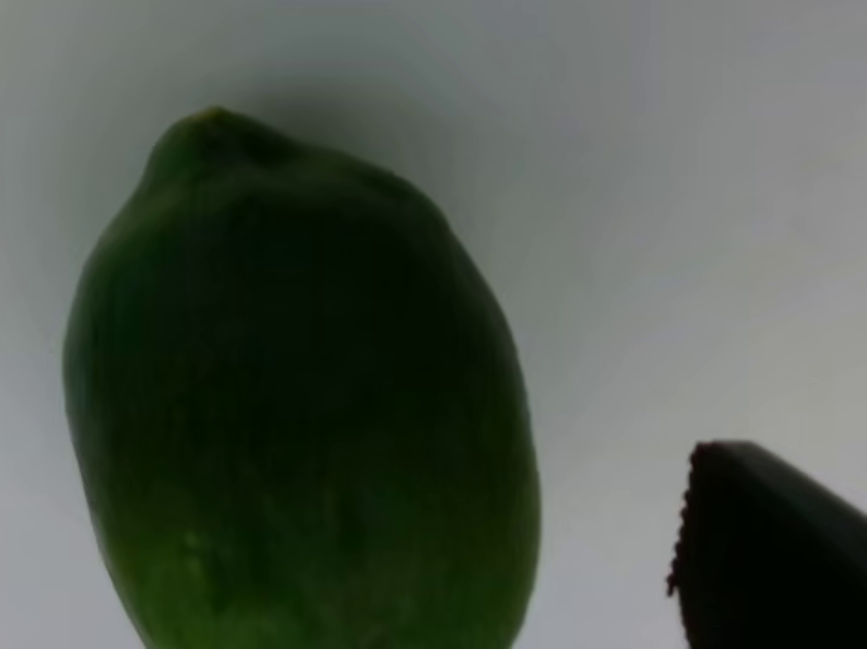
**Question:** Distance between end-effector fingertips and the green round fruit near <304, 392> in cm? Round it. Leave out the unit.
**Answer:** 2

